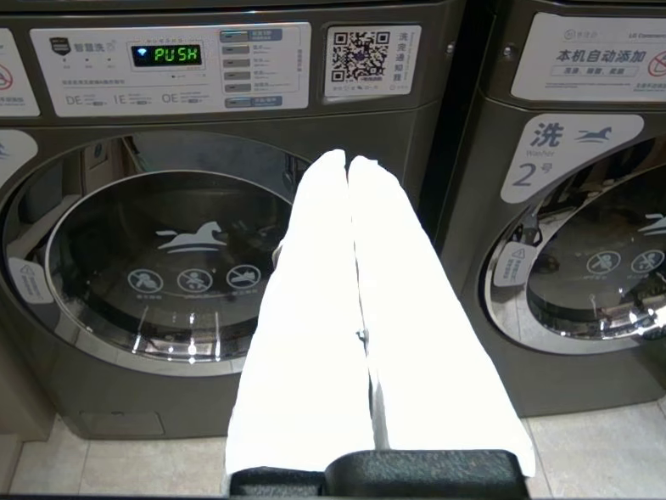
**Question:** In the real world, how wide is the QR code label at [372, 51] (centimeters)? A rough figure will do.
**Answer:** It's about 10 cm across.

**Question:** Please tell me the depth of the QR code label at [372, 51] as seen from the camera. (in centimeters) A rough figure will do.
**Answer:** Around 60 cm.

